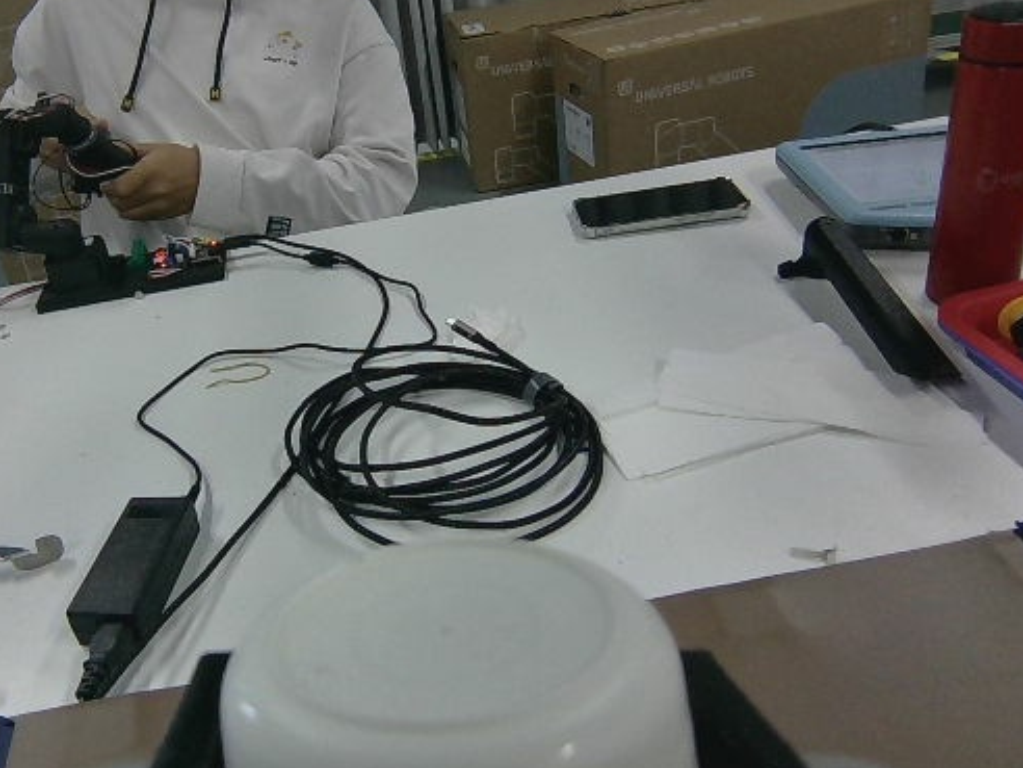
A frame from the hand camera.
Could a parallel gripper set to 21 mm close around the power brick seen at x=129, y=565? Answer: no
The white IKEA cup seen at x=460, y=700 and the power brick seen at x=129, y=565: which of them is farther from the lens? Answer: the power brick
